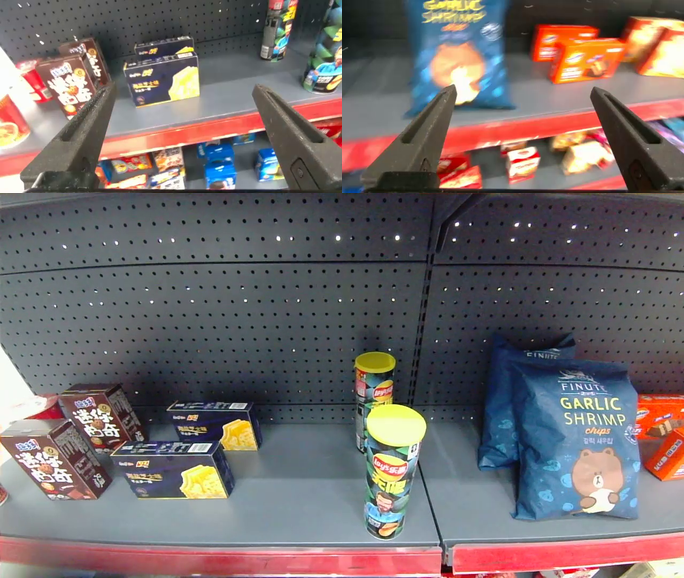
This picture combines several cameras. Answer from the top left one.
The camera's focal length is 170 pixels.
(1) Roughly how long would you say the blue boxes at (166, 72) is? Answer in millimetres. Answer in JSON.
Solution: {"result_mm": 153}
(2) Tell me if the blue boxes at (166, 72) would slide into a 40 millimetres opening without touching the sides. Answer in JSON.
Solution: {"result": false}
